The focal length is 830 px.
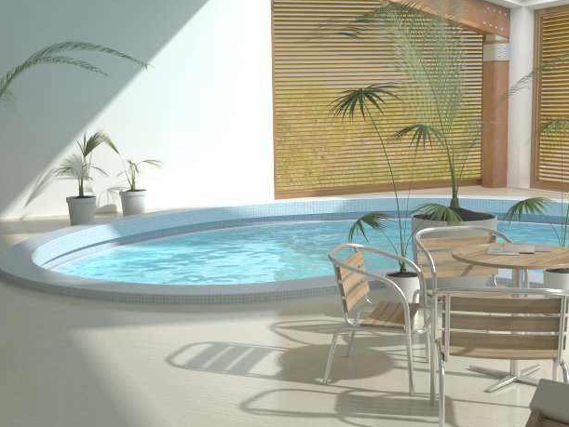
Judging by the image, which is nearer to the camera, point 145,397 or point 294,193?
point 145,397

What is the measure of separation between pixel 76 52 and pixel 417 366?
8515 millimetres

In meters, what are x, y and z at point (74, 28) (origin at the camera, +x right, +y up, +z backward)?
(-3.04, 2.69, -11.80)

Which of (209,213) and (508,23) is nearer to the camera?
(209,213)

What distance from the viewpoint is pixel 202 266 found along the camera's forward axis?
30.9 ft

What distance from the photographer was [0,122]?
11512mm

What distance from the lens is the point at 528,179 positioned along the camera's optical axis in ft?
48.0

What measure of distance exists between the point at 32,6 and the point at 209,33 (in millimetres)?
2681

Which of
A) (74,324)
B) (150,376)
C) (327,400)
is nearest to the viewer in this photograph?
(327,400)

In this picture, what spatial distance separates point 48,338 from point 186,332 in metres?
0.96

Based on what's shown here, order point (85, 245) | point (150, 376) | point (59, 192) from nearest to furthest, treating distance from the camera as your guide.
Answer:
point (150, 376), point (85, 245), point (59, 192)

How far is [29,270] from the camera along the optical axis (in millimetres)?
7604

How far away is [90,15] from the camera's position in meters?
11.9

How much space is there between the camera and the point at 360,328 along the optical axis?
4.54 m

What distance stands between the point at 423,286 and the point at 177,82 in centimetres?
830

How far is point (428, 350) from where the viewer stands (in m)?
5.02

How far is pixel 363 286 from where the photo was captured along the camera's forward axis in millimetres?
4990

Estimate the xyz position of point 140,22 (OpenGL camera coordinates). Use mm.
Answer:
(-2149, 2842, -12185)

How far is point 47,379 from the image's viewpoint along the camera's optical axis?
4755mm

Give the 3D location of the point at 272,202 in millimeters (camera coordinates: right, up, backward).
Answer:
(-191, 170, -12638)

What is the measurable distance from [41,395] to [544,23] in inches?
482

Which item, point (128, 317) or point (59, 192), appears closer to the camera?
point (128, 317)

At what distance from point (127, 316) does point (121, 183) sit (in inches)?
253
